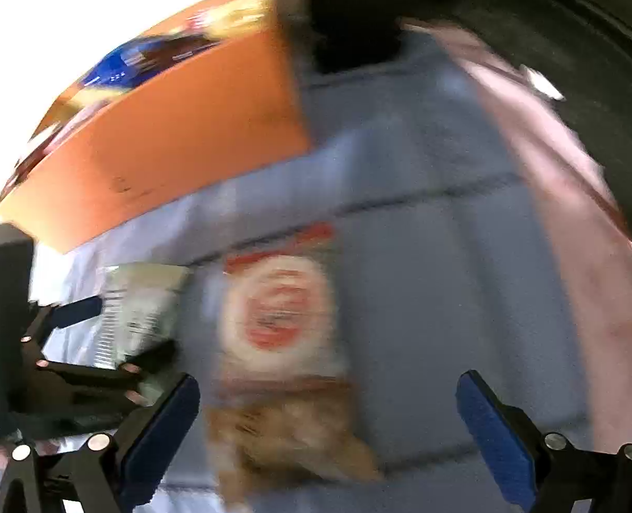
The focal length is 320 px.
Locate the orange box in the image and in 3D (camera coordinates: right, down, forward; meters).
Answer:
[171, 138], at (-0.106, -0.088, 0.208)

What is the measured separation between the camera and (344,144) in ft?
0.779

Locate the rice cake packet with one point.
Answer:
(281,315)

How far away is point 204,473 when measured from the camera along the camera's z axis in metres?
0.154

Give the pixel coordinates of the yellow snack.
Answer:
[291, 440]

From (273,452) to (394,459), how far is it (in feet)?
0.199

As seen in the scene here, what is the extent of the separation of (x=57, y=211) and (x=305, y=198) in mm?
239

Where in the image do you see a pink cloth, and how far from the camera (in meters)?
(588, 242), 0.148 meters

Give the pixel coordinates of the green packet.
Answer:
(145, 304)

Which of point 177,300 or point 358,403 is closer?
point 358,403

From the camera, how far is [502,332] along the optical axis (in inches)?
5.74

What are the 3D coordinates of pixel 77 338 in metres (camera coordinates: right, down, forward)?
(-0.228, 0.071, 0.236)

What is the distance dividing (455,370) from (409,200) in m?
0.109

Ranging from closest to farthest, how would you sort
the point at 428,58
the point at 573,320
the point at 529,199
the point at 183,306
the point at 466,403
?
the point at 466,403, the point at 573,320, the point at 529,199, the point at 183,306, the point at 428,58

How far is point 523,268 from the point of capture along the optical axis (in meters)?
0.157

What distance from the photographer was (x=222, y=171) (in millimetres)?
246

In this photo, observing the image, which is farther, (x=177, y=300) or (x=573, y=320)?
(x=177, y=300)

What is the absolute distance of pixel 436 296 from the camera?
166mm

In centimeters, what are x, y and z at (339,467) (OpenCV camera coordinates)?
(1.1, 10.2, 13.1)

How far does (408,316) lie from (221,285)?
12.1 cm

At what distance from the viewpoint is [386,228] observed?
0.195 meters

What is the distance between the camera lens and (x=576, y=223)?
15.5 centimetres
